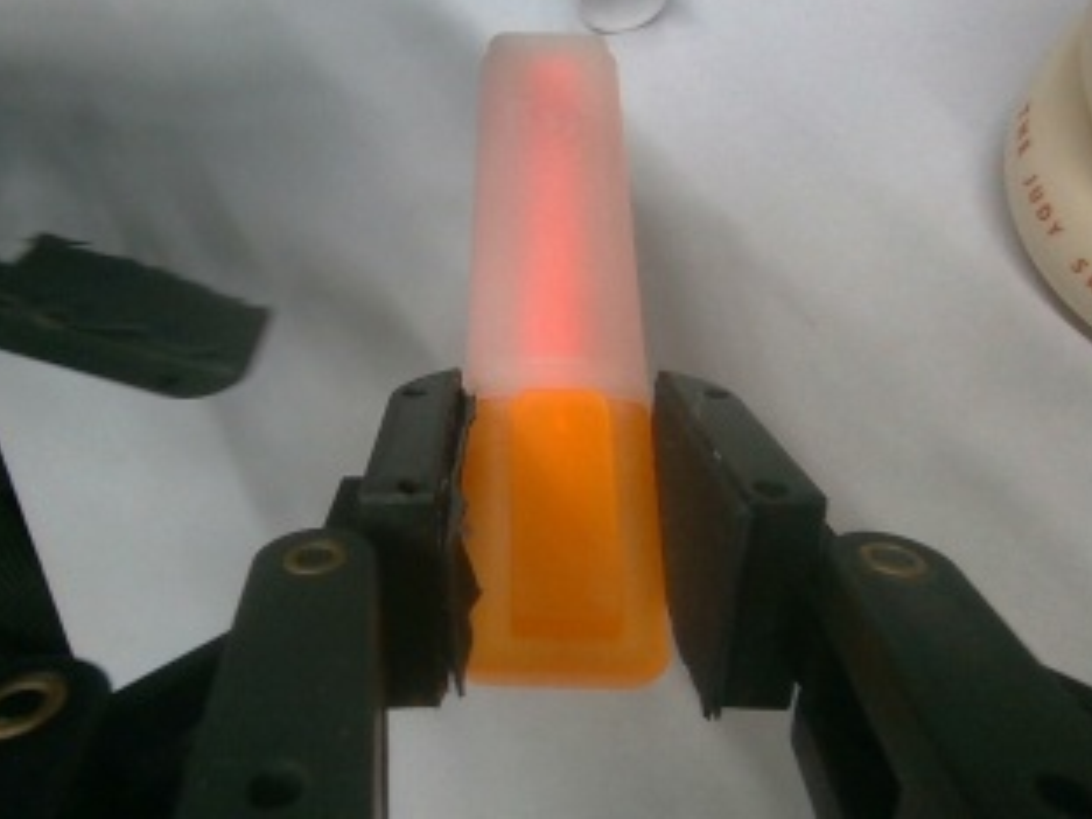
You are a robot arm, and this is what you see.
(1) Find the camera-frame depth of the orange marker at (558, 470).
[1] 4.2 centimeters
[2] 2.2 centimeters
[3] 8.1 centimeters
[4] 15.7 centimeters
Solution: 3
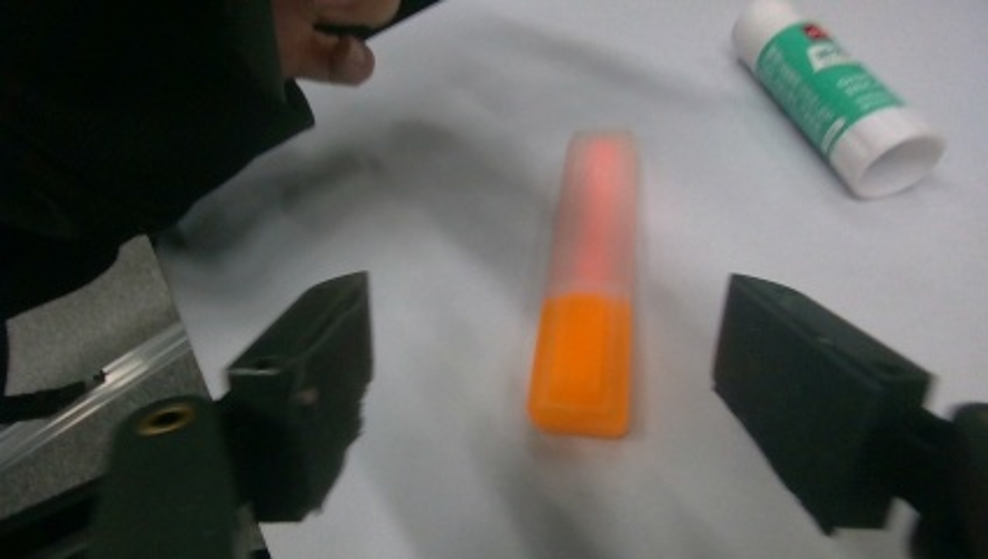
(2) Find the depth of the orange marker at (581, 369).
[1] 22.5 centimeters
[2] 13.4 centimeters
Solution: 2
